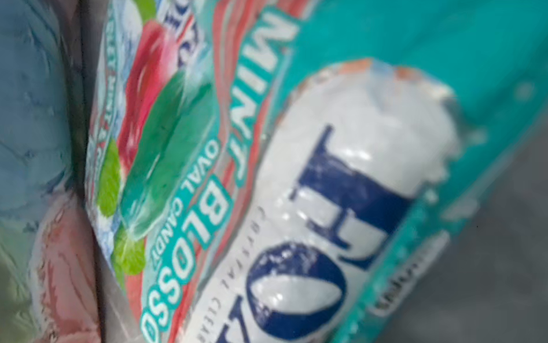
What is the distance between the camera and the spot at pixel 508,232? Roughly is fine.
10 cm
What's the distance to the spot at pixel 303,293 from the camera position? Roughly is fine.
7 cm
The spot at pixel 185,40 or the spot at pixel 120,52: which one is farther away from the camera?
the spot at pixel 120,52
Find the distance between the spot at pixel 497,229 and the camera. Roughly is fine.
10 cm
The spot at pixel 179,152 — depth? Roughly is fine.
10 cm
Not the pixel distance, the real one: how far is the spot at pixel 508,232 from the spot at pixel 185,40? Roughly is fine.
9 cm
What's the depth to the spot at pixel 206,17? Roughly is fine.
9 cm
